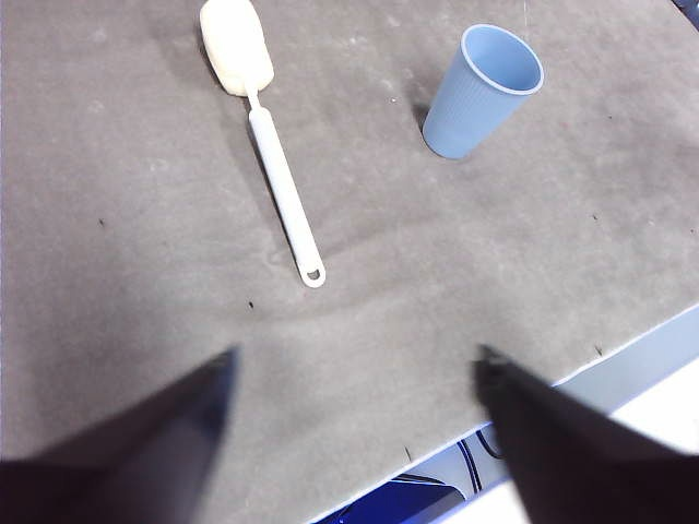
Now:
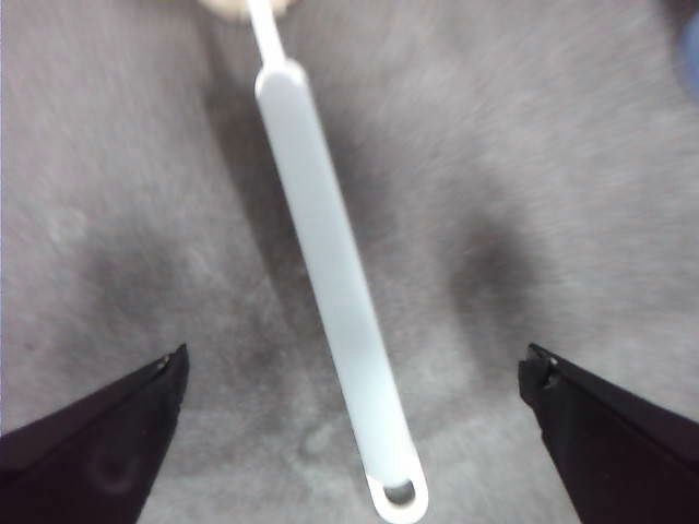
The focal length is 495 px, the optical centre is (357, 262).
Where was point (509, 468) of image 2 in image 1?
[359, 273]
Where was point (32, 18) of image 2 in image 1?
[132, 78]
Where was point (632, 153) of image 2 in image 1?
[405, 164]
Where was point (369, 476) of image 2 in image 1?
[301, 262]
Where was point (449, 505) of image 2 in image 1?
[335, 285]
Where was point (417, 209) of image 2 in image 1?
[316, 174]
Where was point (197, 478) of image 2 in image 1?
[222, 266]
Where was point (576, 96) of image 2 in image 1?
[381, 141]
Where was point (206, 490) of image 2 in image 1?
[226, 271]
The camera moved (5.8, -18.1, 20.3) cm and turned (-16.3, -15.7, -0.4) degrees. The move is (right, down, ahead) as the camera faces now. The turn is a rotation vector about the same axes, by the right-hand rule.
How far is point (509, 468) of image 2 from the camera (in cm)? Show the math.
Match in image 1: (359, 273)
Lens distortion: small
Without the rotation = (359, 273) rotated by (16.3, 15.7, 0.4) degrees = (502, 126)
Shift in y = 126 - 468 = -342 px
Pixels from centre = 126 - 262 = -136 px
Depth = (focal length · move down - pixels from centre · move ahead) / shift = (495 · (-18.1) - (-136) · 20.3) / (-342) = (-8959.5 - (-2760.8)) / (-342) = -6198.7 / (-342) = 18.1 cm
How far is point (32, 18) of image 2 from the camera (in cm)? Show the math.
Match in image 1: (132, 78)
Lens distortion: small
Without the rotation = (132, 78) rotated by (16.3, 15.7, 0.4) degrees = (261, -82)
Shift in x = 261 - 32 = 229 px
Pixels from centre = 261 - 357 = -96 px
Depth = (focal length · move right - pixels from centre · move ahead) / shift = (495 · 5.8 - (-96) · 20.3) / 229 = (2871 - (-1948.8)) / 229 = 4819.8 / 229 = 21.0 cm
